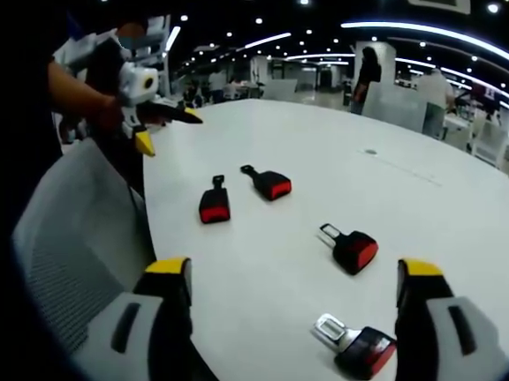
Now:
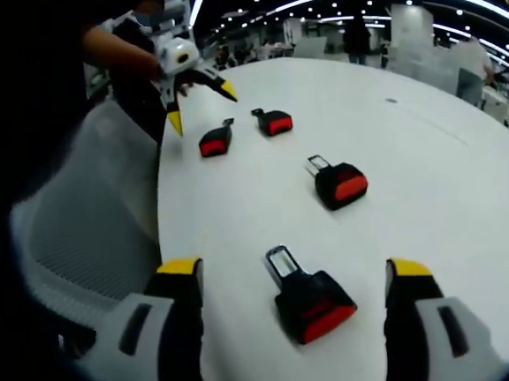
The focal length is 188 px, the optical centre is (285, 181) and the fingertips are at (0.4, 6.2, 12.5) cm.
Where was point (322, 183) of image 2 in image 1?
[341, 252]
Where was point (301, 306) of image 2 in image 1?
[360, 355]
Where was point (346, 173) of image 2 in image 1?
[361, 241]
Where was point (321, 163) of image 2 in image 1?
[332, 232]
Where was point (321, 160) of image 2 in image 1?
[332, 228]
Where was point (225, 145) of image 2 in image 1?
[228, 212]
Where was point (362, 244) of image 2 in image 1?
[383, 298]
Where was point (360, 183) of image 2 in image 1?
[374, 248]
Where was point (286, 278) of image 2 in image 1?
[339, 340]
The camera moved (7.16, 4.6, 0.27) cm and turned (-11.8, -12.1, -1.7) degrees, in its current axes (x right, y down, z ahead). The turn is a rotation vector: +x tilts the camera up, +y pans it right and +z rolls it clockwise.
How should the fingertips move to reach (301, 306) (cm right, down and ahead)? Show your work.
Same point in image 1: (360, 355)
Lens distortion: too large to triangulate
Depth ≈ 10.7 cm
Right of the camera ≈ 1.0 cm
Down from the camera ≈ 8.5 cm
From the fingertips = (right, down, depth) - fingertips = (1.0, 8.5, 10.7) - (0.4, 6.2, 12.5) = (0.6, 2.3, -1.8) cm
Between the fingers? no
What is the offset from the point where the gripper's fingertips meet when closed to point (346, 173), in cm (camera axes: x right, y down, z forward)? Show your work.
Same point in image 1: (361, 241)
Lens distortion: too large to triangulate
Depth ≈ 19.6 cm
Right of the camera ≈ 6.6 cm
Down from the camera ≈ -0.9 cm
From the fingertips = (right, down, depth) - fingertips = (6.6, -0.9, 19.6) - (0.4, 6.2, 12.5) = (6.2, -7.1, 7.1) cm
Between the fingers? no
